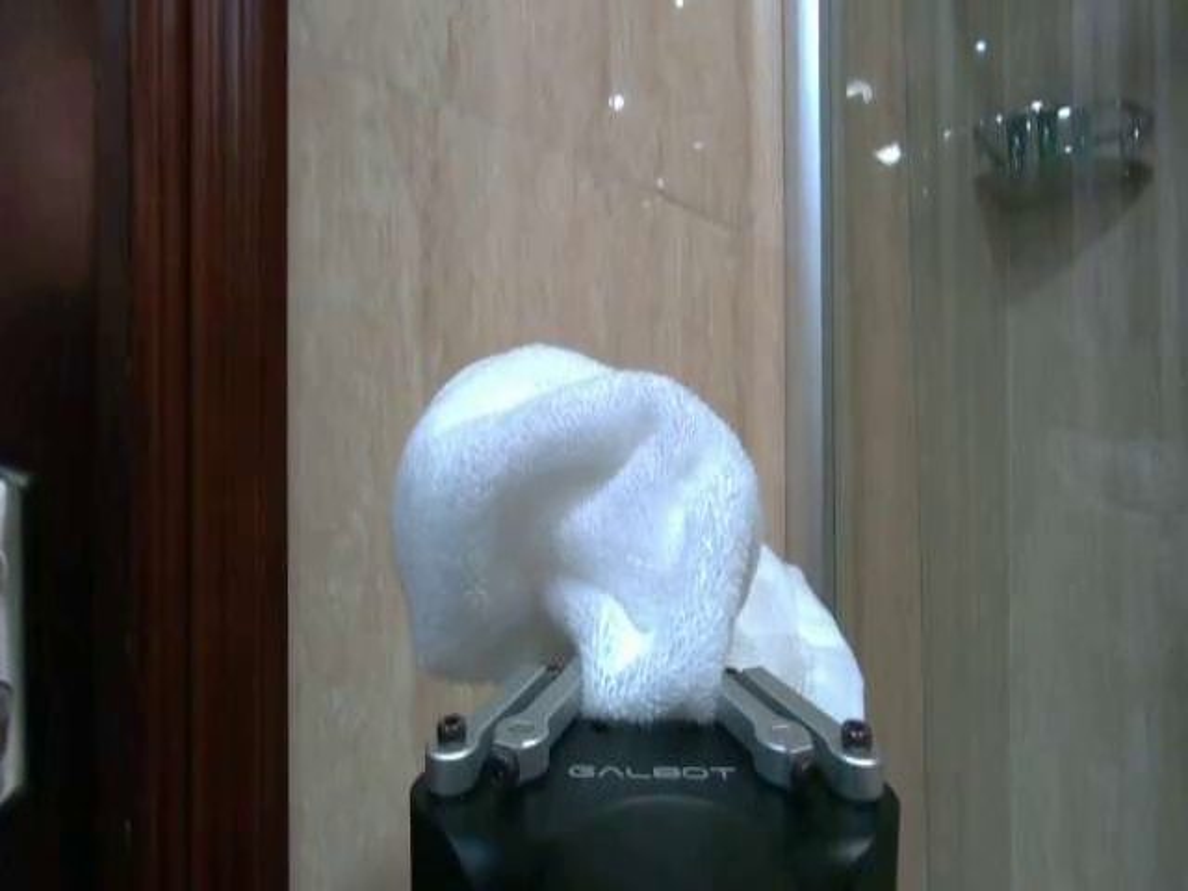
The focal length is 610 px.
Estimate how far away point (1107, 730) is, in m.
0.47
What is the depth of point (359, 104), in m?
0.36
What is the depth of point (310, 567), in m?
0.34
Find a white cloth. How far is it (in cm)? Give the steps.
Position in the image: (576, 500)
Opposite edges: (405, 590), (758, 495)
Apparent span = √((758 − 405)² + (590 − 495)²) = 366 px
Real span ≈ 10.4 cm
Depth = focal length × real span / apparent span = 610 × 10.4 / 366 = 17.3 cm
